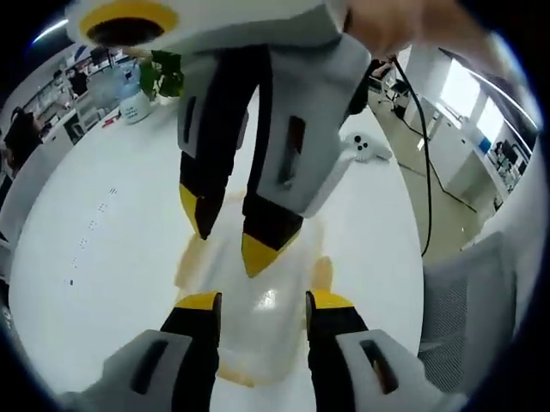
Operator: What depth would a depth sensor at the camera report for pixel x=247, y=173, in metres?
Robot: Approximately 0.304 m
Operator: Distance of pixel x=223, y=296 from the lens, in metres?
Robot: Approximately 0.190 m
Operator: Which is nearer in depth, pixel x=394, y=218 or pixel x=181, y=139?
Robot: Pixel x=181, y=139
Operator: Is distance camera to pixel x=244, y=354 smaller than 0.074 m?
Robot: No
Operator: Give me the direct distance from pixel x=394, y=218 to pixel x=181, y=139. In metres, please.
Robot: Approximately 0.333 m
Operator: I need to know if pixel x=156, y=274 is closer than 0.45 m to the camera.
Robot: Yes
